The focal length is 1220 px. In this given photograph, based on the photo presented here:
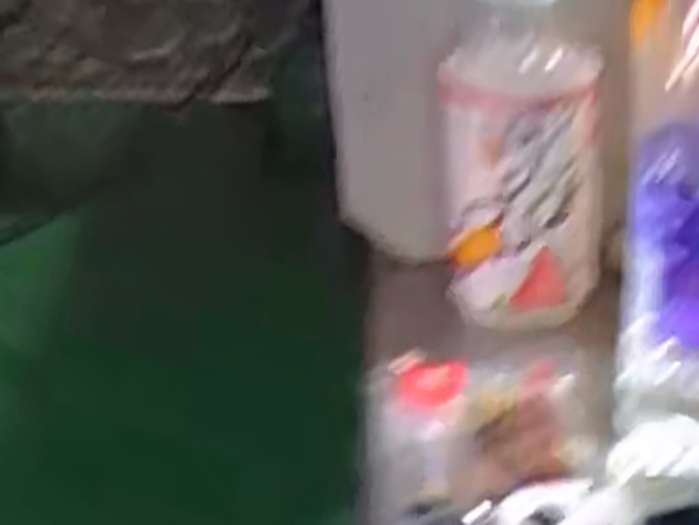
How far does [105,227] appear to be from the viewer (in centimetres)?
149.9

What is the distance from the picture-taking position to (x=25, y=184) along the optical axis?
1542 millimetres

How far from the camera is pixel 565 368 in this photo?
51.8 cm

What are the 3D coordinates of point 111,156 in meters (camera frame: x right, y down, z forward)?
(-0.273, -0.124, 1.493)

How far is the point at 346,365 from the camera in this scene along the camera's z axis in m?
1.40

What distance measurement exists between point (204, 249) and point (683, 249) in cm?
108.4

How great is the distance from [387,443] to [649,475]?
108 mm

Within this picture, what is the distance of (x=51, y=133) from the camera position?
5.031ft

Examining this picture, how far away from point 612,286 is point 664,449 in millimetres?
163

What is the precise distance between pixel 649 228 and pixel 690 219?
17 mm

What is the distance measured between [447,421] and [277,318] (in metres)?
0.95

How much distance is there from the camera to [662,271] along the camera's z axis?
437 millimetres

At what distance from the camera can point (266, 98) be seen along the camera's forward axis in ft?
6.79

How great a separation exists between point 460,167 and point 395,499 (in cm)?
14.7

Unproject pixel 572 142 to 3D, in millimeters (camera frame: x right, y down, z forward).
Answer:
(94, -51, 510)

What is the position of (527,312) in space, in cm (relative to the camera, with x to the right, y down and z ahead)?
(8.2, 2.3, 55.3)

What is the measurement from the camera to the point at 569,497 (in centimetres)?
40.7

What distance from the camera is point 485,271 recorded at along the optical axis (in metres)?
0.55
